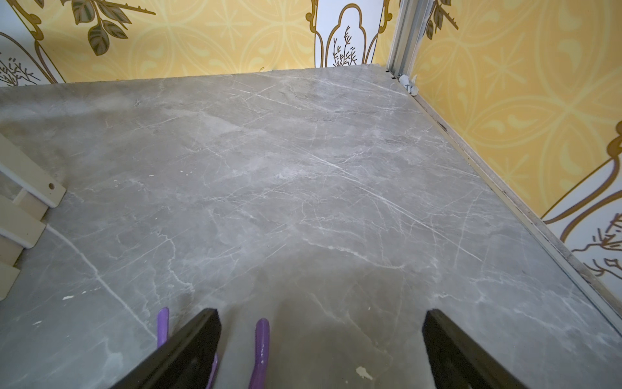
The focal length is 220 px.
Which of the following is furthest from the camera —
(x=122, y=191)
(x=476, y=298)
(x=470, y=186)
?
(x=470, y=186)

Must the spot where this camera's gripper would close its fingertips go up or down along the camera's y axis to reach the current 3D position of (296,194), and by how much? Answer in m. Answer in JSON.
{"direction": "up", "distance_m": 0.052}

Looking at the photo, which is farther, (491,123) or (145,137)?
(491,123)

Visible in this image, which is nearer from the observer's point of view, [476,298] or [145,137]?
[476,298]

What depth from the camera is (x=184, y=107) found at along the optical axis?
0.314 m

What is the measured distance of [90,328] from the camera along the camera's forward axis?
143 millimetres

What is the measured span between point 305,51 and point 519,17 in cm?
32.1

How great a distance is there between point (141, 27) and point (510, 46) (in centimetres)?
53.6

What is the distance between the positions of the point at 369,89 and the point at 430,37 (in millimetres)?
149

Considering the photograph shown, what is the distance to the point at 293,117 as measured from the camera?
0.310 meters

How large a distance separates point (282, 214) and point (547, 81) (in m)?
0.315

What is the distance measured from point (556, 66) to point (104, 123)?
532mm

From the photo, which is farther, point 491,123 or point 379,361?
point 491,123

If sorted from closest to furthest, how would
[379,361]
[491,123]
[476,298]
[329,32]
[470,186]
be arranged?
[379,361] → [476,298] → [470,186] → [491,123] → [329,32]

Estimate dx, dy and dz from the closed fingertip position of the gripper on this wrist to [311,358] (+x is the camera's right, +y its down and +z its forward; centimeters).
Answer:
(-0.5, 4.5, 4.3)

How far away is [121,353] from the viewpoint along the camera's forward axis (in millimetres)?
136

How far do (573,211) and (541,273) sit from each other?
109 millimetres

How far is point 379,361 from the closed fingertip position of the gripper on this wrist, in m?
0.075

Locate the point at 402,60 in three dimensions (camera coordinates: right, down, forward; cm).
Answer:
(17.7, -26.2, 45.5)

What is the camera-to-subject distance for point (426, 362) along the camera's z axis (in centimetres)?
14.0

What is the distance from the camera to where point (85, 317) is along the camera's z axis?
14.7cm

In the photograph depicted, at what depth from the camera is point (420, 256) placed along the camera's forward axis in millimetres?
185

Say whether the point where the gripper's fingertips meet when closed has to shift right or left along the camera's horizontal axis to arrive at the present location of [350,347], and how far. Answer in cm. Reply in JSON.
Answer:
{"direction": "right", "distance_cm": 2.1}

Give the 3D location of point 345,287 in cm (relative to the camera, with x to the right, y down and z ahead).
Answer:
(2.1, 6.5, 16.7)

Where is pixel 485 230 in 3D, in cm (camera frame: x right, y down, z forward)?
(15.8, 3.0, 20.5)

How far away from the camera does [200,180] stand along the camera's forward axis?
228 millimetres

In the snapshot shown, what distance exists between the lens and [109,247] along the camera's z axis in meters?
0.178
